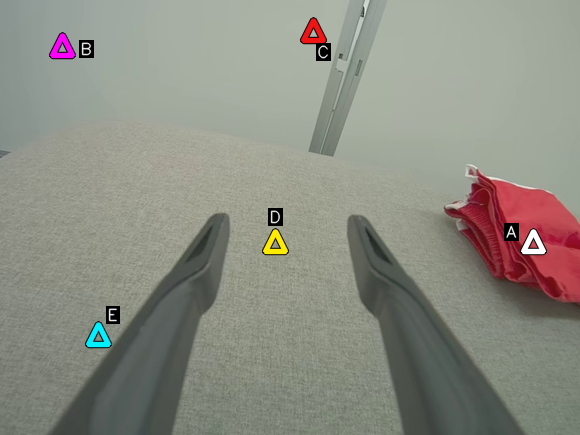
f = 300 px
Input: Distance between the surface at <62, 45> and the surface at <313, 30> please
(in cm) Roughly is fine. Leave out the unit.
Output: 61
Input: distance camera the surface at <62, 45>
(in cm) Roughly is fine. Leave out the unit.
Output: 66
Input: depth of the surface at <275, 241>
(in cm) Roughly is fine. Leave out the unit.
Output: 28
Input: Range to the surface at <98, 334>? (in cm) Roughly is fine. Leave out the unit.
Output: 18
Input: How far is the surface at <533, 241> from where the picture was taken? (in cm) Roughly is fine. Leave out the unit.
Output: 29
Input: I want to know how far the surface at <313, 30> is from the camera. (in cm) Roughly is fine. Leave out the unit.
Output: 65
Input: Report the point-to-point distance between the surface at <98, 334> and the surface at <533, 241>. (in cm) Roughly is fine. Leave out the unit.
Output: 37
